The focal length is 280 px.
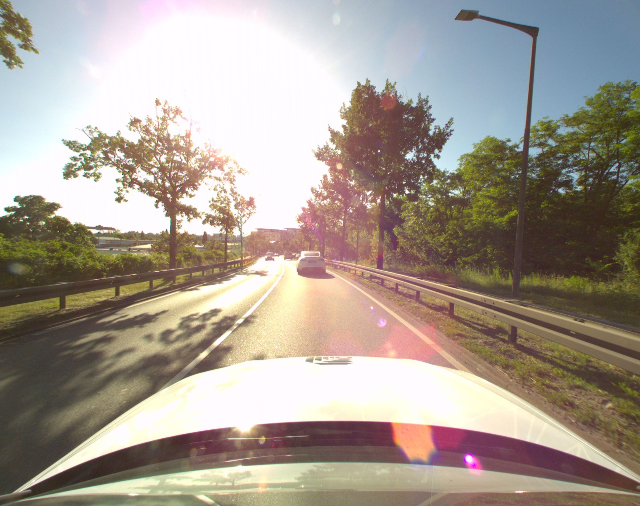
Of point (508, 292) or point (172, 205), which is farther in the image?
point (172, 205)

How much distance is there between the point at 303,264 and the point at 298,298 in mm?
9198

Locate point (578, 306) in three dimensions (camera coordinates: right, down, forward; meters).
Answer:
(7.12, 1.46, 7.77)

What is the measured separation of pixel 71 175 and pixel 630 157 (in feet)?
89.6

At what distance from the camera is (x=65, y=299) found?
24.0 feet

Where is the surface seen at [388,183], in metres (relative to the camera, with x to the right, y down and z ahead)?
(3.44, -3.47, 14.17)

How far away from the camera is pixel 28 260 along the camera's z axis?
10.5 m

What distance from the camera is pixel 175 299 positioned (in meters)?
9.66

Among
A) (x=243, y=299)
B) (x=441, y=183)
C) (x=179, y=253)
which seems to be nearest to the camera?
(x=243, y=299)

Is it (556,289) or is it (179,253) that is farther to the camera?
(179,253)

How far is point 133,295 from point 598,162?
25339mm

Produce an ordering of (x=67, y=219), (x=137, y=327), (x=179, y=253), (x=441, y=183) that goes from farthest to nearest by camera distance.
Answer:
(x=441, y=183) → (x=179, y=253) → (x=67, y=219) → (x=137, y=327)

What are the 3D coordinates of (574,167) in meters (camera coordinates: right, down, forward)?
(17.40, -5.78, 19.10)

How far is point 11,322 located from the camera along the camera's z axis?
6124 millimetres

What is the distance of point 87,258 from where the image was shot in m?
13.3

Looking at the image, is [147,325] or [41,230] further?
[41,230]

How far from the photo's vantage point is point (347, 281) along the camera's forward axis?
14184 millimetres

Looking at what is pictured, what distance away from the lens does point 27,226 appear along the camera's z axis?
1709cm

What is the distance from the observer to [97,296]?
9230 mm

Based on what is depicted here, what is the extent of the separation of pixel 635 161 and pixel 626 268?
32.1 feet

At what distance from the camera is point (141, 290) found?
36.2 feet

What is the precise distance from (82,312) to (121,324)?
1.50m

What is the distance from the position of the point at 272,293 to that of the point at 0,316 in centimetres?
669
